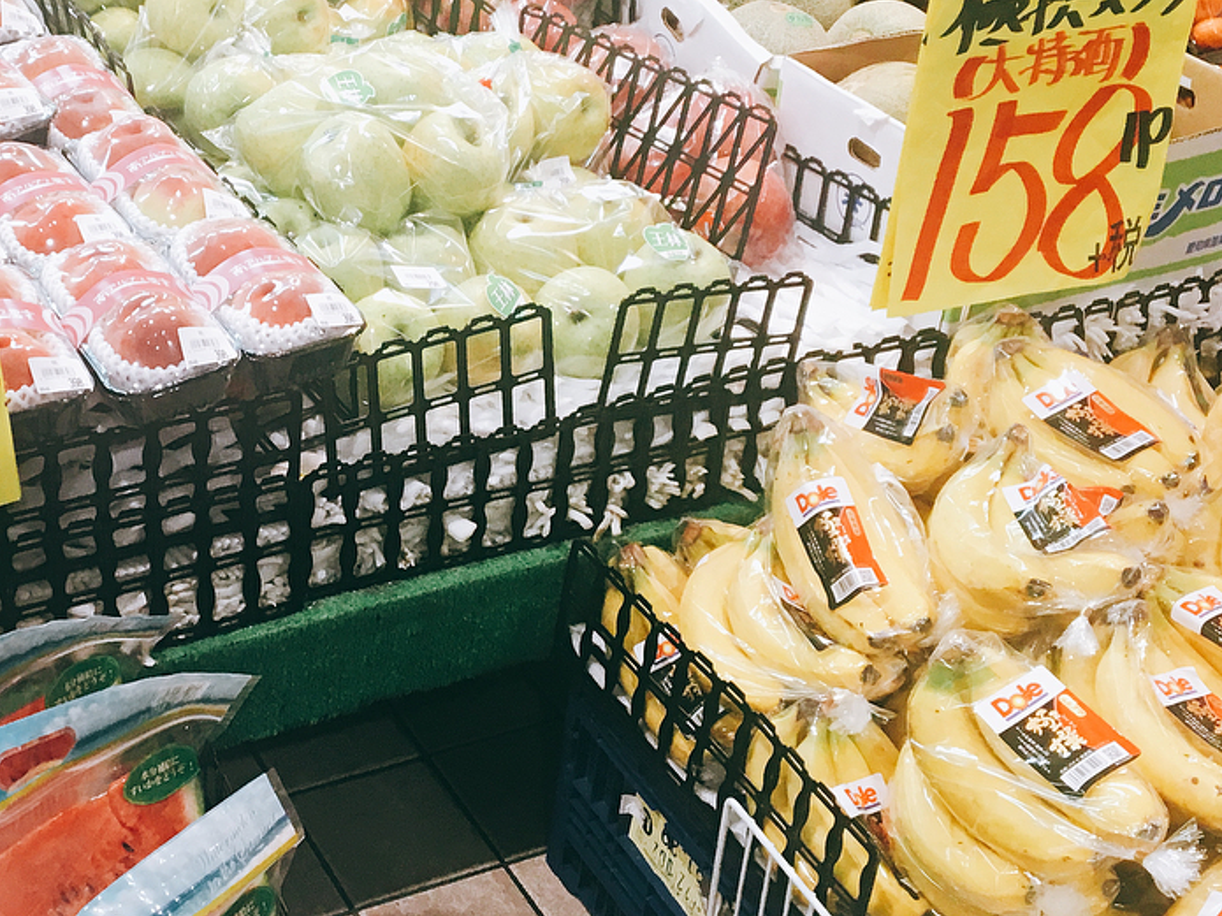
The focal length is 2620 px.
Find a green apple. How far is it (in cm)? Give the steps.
Location: (356, 171)
Edge pixels: (322, 122), (392, 227)
Size in the image = √((392 - 322)² + (227 - 122)²) = 126 px
Actual size ≈ 9.5 cm
Depth = focal length · actual size / size in the image = 2620 · 9.5 / 126 = 197.5 cm
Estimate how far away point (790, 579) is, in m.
1.833
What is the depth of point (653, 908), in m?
1.960
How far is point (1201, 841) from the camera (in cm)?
170.2
